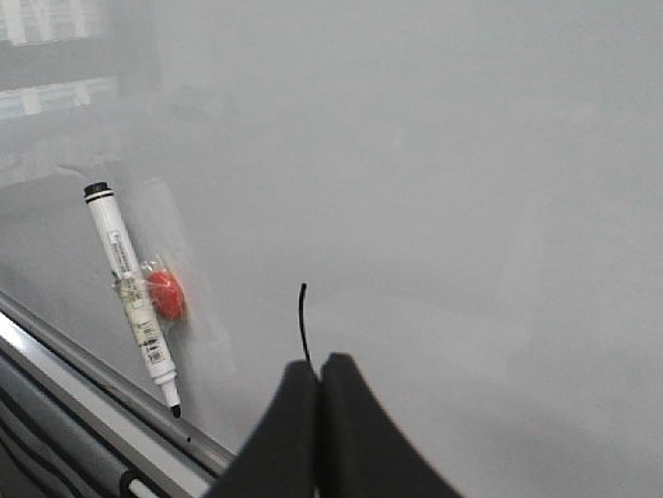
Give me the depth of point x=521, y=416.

It's 23.1cm away.

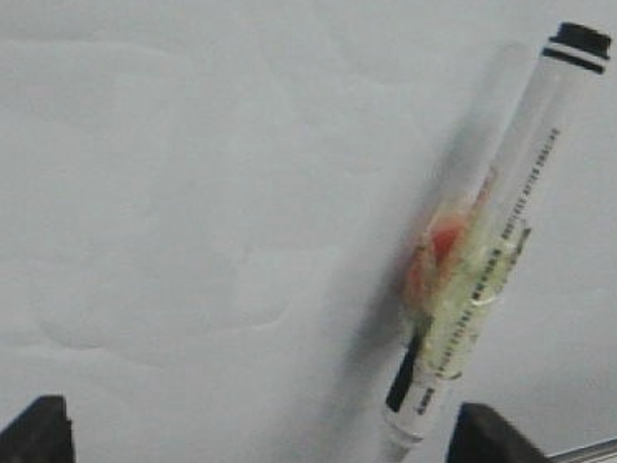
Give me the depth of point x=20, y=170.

It's 15.6cm away.

